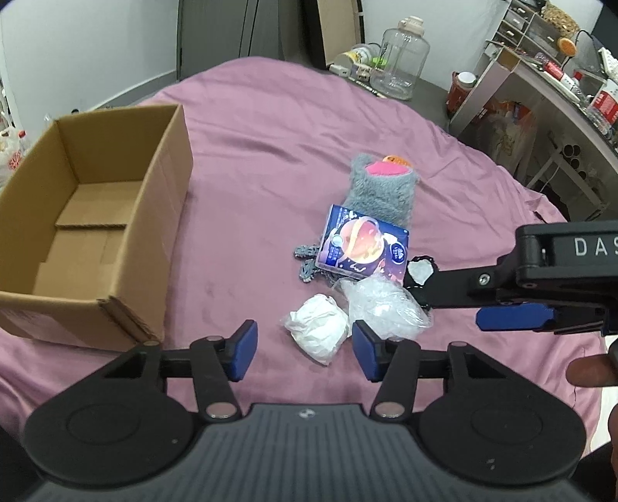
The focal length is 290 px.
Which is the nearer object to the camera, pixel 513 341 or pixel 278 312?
pixel 278 312

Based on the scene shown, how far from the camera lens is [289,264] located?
0.254m

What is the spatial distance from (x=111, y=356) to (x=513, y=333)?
393 mm

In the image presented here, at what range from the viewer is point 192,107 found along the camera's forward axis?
369 millimetres

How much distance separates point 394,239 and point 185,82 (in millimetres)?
453

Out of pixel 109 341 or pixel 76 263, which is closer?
pixel 109 341

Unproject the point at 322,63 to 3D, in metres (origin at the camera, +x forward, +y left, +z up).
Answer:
(0.638, -0.043, 0.517)

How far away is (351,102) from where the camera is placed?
1.468 feet

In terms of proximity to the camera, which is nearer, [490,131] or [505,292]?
[505,292]

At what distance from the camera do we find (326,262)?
22.0 cm

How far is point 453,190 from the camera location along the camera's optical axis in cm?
36.9

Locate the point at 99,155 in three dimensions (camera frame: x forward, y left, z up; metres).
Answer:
(0.235, 0.223, 0.110)

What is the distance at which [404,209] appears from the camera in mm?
242

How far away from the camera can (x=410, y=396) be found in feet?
0.211

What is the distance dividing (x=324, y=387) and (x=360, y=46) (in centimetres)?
91.1

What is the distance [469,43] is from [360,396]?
1.054 meters

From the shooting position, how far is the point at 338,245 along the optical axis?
8.76 inches
